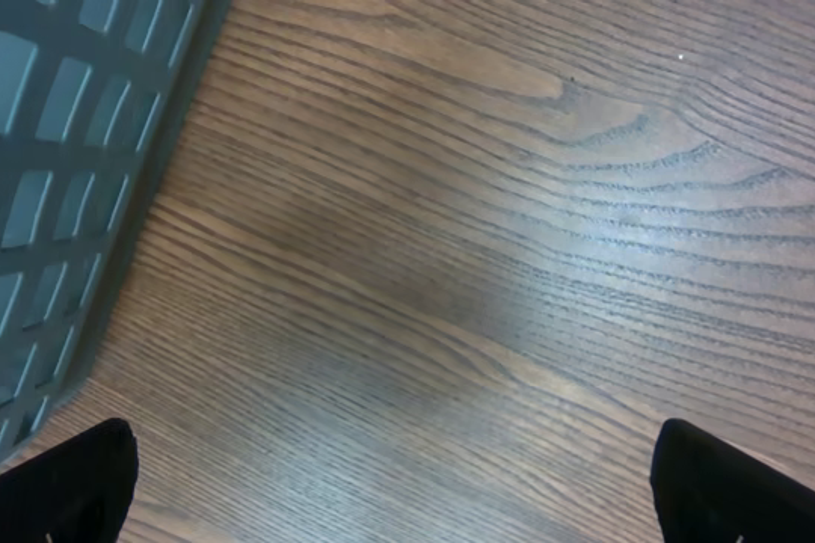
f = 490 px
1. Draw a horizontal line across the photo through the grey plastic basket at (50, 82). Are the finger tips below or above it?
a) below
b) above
a) below
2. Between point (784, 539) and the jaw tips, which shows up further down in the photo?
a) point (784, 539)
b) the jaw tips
a) point (784, 539)
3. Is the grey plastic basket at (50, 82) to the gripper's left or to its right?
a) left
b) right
a) left
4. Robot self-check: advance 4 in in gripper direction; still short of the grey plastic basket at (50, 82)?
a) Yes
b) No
b) No
